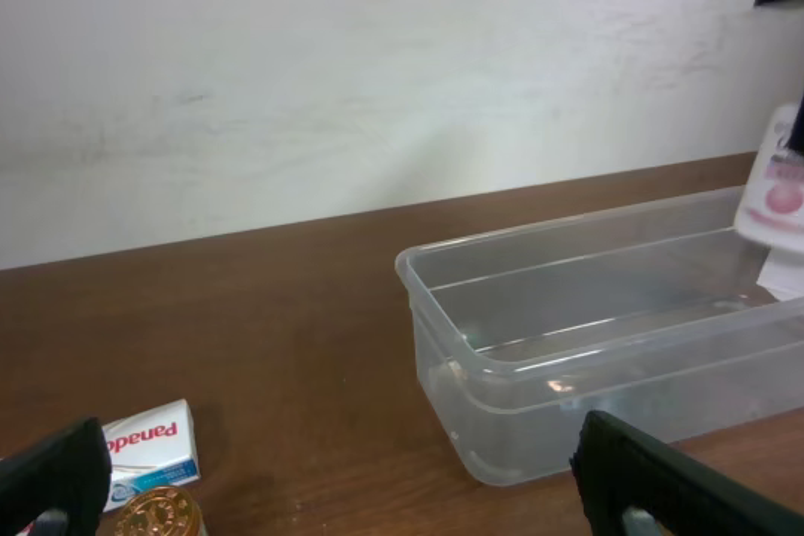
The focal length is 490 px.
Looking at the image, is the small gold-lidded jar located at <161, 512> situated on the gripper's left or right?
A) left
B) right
A
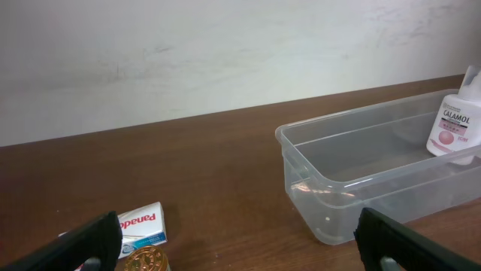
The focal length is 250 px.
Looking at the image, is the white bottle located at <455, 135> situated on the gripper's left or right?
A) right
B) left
A
